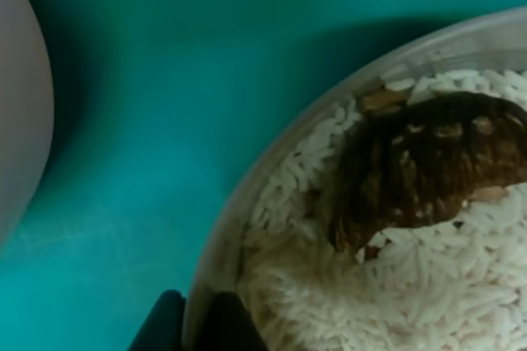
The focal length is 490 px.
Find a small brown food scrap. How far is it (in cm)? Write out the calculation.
Pixel: (434, 155)
Opposite edges: (429, 99), (462, 206)
Size in the image = √((462 - 429)² + (206 - 99)²) = 112 px
Real size ≈ 2.2 cm
Depth = focal length · real size / size in the image = 490 · 2.2 / 112 = 9.6 cm
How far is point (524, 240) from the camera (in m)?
0.10
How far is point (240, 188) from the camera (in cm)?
10.8
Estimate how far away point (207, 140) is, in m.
0.12
